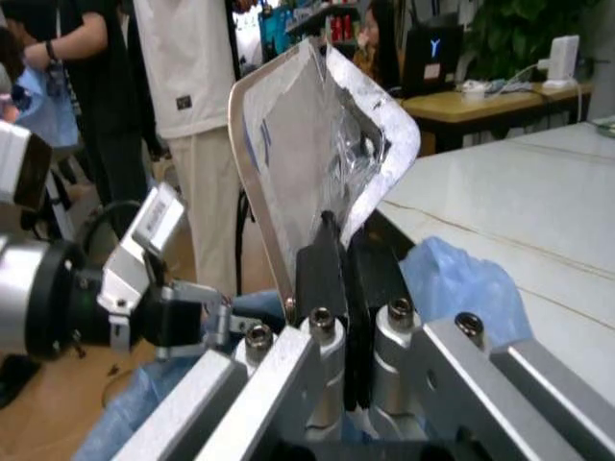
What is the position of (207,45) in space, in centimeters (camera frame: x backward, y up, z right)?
(-92.1, 41.2, -29.3)

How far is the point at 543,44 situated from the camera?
208.2 centimetres

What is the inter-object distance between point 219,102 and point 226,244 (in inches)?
14.52

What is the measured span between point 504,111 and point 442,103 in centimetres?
24.9

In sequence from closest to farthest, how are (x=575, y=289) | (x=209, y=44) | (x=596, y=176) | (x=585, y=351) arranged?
(x=585, y=351) → (x=575, y=289) → (x=596, y=176) → (x=209, y=44)

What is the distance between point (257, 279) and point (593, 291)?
1.66 meters

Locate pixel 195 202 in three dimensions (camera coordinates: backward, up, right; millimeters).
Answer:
(-1046, 72, -371)

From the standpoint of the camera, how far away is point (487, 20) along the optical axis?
2287mm

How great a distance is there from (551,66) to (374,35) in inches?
37.06

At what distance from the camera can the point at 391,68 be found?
2.00 m

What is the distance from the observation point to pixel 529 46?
207.4 cm

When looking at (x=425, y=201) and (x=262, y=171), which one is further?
(x=425, y=201)

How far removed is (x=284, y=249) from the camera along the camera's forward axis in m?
0.15

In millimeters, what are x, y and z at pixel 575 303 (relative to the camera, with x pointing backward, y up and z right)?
(-272, -49, 238)

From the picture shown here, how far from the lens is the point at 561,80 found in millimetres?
1371

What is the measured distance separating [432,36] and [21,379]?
2365 millimetres

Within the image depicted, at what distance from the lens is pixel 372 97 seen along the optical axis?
14.2cm

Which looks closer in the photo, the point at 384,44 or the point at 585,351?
the point at 585,351

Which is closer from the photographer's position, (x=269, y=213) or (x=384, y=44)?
(x=269, y=213)

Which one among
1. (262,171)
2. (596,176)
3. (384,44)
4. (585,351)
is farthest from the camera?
(384,44)

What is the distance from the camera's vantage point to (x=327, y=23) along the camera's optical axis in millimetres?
2764

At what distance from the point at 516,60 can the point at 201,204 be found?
2276 mm

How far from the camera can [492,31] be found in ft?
7.42
